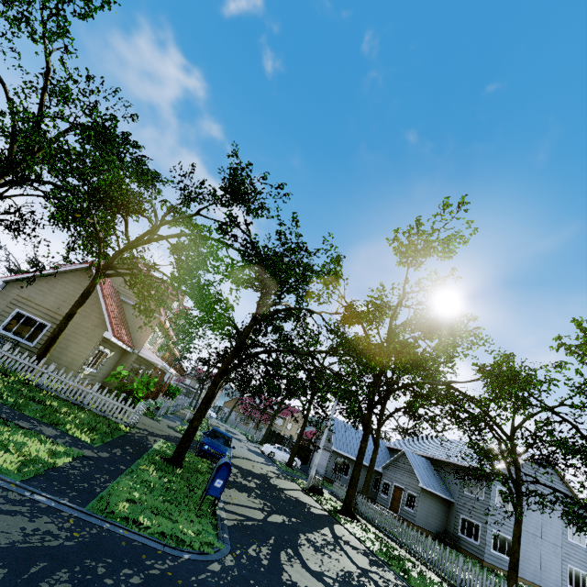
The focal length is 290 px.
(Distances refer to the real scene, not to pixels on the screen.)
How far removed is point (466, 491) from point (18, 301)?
35.1 m

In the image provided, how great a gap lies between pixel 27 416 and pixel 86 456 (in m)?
2.44

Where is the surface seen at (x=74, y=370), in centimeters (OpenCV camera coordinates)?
(-1201, 420, 1611)

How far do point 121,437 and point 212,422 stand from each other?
39658 mm

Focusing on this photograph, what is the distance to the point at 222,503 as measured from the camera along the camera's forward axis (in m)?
9.48

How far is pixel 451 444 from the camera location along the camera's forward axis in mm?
32438

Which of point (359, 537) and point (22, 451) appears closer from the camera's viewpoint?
point (22, 451)

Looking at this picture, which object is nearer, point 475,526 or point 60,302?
point 60,302

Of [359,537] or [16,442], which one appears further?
[359,537]

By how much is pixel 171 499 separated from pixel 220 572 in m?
3.00

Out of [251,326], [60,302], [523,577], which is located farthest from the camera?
[523,577]

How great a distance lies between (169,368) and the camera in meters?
24.7

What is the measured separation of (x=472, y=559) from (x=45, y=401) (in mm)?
29071

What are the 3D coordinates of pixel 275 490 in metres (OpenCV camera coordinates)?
(-0.95, 10.44, 15.58)

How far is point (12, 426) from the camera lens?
7.50 m

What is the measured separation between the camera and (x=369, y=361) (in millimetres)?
11055

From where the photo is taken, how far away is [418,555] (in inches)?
582

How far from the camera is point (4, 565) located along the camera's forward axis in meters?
3.46

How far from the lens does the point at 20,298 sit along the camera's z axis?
651 inches

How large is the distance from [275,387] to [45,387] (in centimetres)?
969

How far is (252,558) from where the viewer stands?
659 centimetres

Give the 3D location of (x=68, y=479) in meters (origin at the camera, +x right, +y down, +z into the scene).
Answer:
(-4.77, 3.94, 6.22)

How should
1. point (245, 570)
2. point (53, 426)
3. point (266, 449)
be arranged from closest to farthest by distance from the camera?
point (245, 570)
point (53, 426)
point (266, 449)
